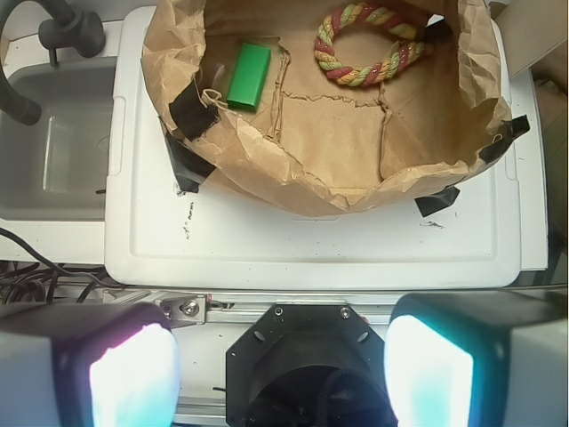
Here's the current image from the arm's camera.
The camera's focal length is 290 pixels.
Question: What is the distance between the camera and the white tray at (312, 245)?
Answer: ~27.9cm.

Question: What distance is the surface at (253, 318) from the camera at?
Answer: ~27.7cm.

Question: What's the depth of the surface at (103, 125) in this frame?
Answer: ~37.0cm.

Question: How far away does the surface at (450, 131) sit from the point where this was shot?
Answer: ~26.5cm.

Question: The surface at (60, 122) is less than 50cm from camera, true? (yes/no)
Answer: Yes.

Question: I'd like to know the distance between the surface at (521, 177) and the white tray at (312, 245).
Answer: ~22.8cm.

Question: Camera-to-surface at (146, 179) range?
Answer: ~28.7cm.

